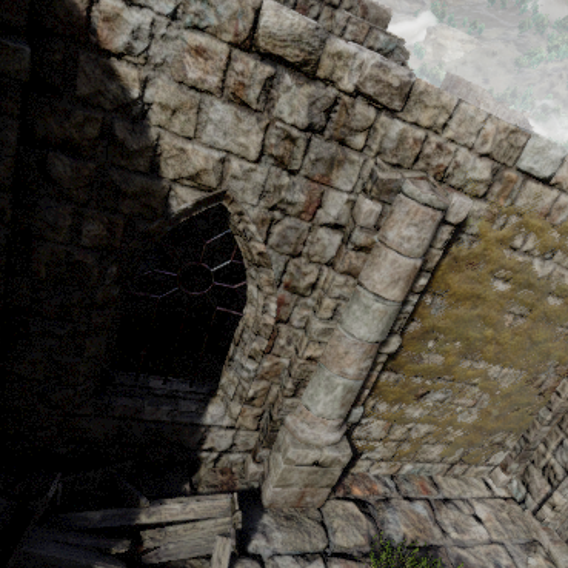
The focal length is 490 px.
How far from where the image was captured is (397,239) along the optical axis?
223 inches

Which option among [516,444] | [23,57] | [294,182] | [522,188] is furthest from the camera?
[516,444]

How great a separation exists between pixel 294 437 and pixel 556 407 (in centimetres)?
513

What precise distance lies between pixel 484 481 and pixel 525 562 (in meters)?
1.81

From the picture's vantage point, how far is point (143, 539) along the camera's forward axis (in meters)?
6.10

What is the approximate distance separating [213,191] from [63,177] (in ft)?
4.58

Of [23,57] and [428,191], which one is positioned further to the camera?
[428,191]

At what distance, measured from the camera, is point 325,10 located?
8615 mm

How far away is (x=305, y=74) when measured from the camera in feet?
16.6

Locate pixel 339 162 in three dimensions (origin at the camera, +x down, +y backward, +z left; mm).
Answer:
(-1336, -5568, -646)

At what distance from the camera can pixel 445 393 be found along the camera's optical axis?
25.8 ft

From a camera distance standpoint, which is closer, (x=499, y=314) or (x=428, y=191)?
(x=428, y=191)

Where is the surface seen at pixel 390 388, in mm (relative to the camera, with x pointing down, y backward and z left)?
(1649, -7472, -1686)

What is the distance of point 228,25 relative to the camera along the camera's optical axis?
4.76 m

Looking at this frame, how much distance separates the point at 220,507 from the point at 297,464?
1162 mm

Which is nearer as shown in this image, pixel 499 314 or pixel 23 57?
pixel 23 57

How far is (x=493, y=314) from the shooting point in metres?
7.16

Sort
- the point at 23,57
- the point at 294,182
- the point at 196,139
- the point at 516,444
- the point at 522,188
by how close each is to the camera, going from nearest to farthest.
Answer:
the point at 23,57 → the point at 196,139 → the point at 294,182 → the point at 522,188 → the point at 516,444

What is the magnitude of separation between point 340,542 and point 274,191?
512cm

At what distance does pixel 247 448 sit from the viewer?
7.49m

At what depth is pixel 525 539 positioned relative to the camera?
8.19 meters

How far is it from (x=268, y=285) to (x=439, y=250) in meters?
2.21

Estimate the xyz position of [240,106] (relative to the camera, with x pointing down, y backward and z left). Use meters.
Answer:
(-1.72, -5.11, 0.39)
